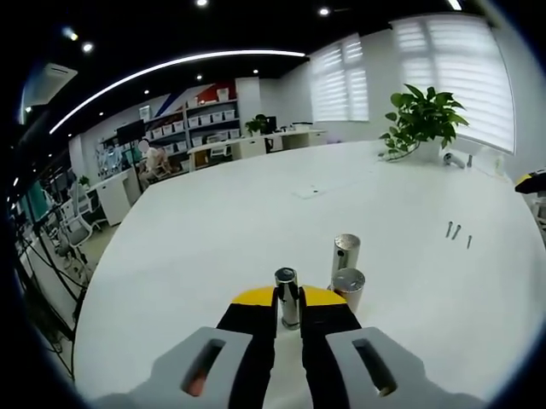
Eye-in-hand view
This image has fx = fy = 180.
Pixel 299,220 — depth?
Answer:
Its depth is about 289 millimetres.
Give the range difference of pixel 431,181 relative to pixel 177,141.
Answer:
Roughly -3699 millimetres.
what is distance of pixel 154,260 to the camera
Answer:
213 millimetres, roughly.
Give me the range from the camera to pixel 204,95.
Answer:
Maybe 4166 millimetres.
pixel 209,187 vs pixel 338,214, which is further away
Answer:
It's pixel 209,187.
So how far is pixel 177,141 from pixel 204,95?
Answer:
Estimated: 1593 millimetres.
